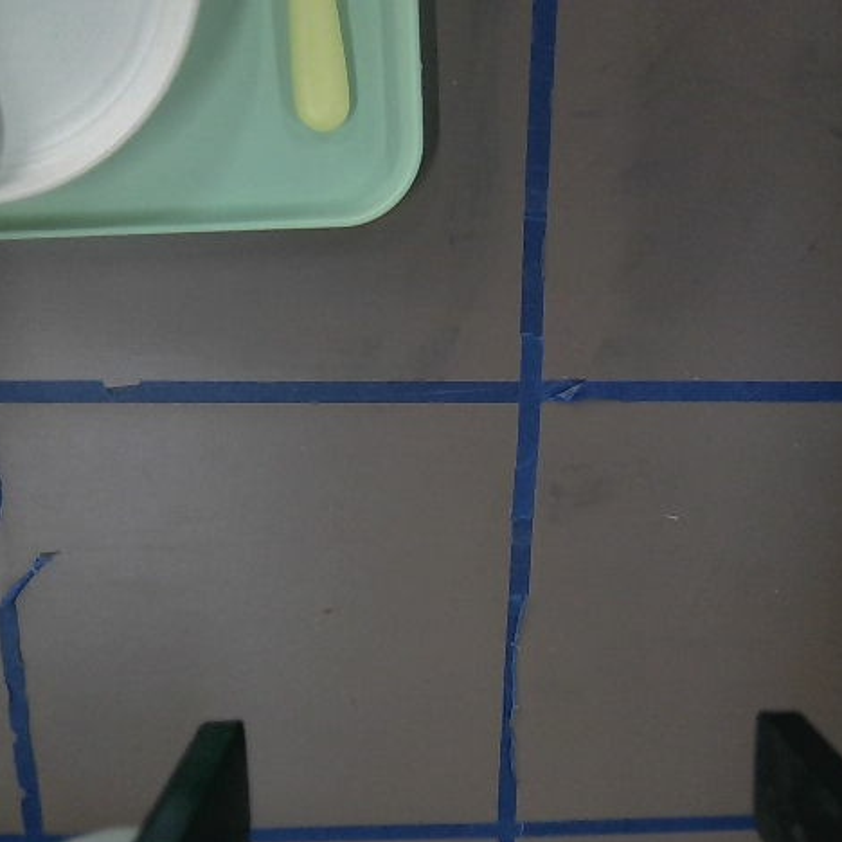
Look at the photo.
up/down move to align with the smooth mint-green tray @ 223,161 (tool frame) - 5.9 inches up.
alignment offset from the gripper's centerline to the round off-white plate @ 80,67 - 6.1 inches left, 7.3 inches up.
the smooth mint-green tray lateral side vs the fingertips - Left.
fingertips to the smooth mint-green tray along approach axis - 7.8 inches.
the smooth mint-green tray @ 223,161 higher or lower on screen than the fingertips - Higher.
